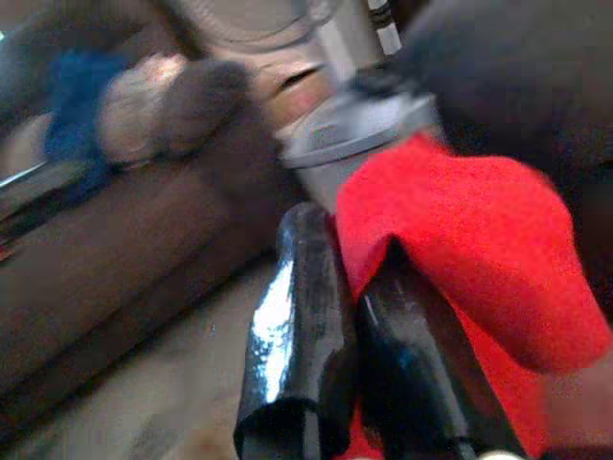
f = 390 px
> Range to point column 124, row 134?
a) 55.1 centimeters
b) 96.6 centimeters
b
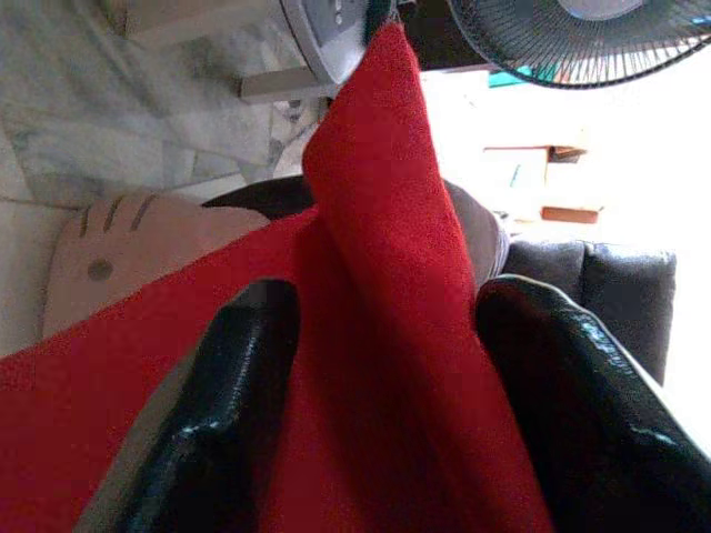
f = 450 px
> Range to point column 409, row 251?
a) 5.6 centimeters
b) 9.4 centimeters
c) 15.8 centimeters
b
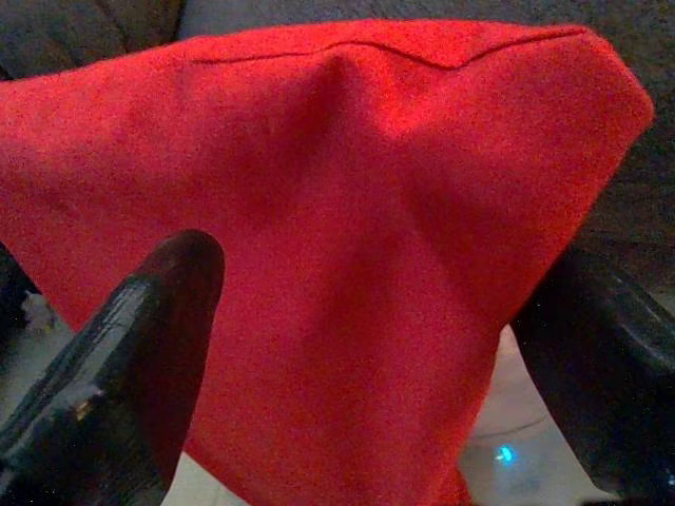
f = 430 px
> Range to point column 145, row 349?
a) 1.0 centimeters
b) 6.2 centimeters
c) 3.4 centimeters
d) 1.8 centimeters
b
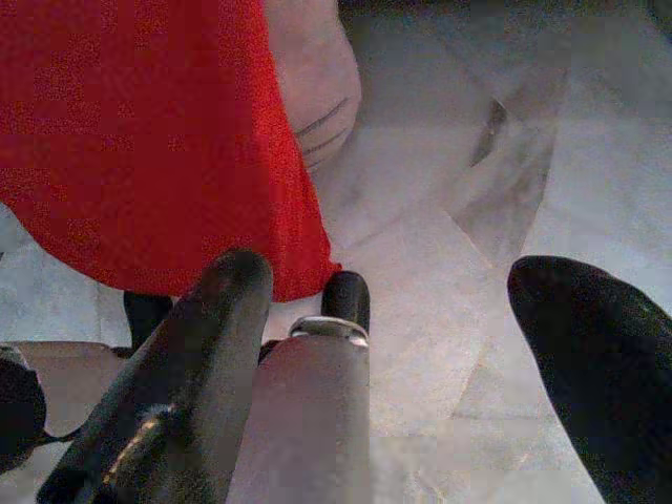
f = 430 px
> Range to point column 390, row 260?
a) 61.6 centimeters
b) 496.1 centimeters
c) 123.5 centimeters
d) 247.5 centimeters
a
